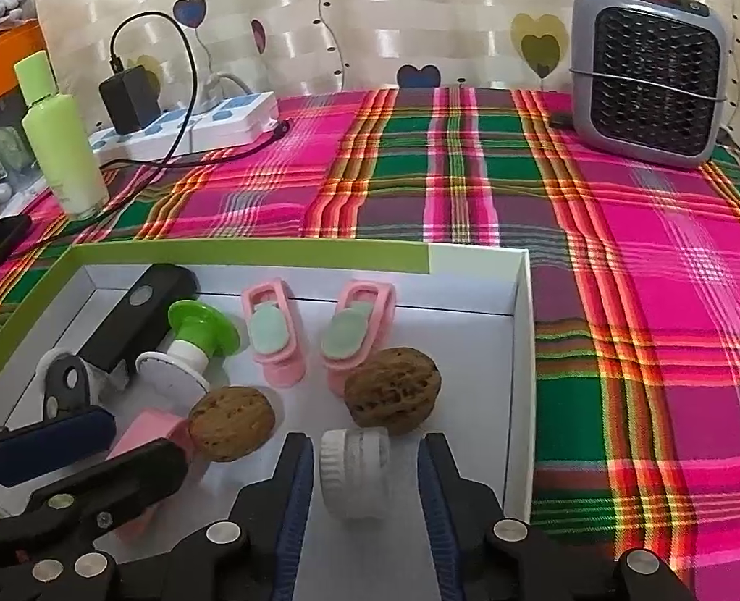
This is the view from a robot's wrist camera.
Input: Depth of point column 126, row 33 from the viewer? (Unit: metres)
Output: That's 0.438 metres.
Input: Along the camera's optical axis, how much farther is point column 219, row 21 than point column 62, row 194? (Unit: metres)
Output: 0.132 metres farther.
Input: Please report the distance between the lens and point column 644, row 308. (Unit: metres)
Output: The camera is 0.175 metres from point column 644, row 308.
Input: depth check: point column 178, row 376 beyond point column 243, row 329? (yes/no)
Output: no
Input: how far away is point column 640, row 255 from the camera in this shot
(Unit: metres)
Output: It's roughly 0.201 metres from the lens.
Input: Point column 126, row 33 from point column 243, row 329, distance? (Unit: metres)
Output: The distance is about 0.510 metres.
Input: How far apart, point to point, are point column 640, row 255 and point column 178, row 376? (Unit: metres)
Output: approx 0.222 metres
